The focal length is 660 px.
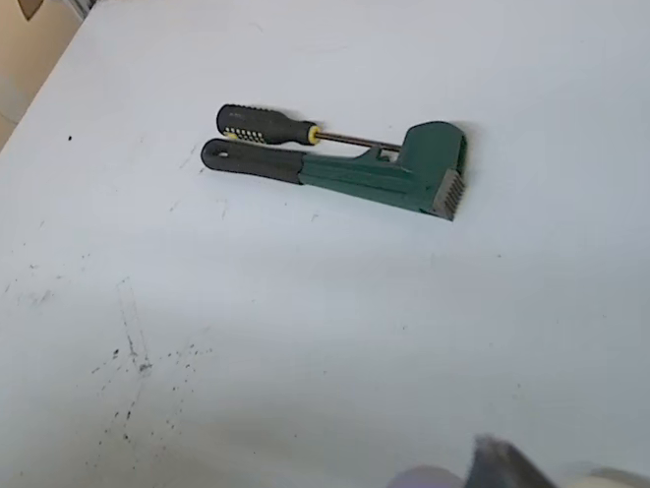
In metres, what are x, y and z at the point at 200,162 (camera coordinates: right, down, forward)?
(-0.110, -0.067, 0.575)

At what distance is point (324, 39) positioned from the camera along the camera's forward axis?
0.60 metres

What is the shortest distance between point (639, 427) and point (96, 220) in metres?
0.42

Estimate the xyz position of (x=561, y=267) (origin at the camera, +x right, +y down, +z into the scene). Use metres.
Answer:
(0.127, 0.007, 0.416)

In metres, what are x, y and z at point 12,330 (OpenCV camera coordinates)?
(-0.271, 0.072, 0.554)

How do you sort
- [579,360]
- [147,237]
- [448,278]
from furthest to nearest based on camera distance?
[147,237]
[448,278]
[579,360]

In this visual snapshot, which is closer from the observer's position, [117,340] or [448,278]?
[448,278]

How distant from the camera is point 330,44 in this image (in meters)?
0.59

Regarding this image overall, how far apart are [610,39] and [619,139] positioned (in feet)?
0.27

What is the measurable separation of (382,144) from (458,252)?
0.10 m

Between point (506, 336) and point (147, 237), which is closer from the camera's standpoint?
point (506, 336)

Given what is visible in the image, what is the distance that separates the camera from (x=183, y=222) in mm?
542

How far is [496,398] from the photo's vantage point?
0.39 metres

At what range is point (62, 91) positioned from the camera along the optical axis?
73.9 centimetres

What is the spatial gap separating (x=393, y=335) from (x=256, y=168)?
0.17 metres

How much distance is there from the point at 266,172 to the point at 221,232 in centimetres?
5.7

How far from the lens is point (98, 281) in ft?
1.79

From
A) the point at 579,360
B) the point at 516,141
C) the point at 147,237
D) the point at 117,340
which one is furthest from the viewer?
the point at 147,237

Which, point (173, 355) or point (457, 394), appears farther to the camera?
point (173, 355)

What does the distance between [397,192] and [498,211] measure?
6.0 cm

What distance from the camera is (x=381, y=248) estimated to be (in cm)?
46.5

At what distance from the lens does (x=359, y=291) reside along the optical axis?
0.45 metres

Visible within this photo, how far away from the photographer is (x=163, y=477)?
435mm
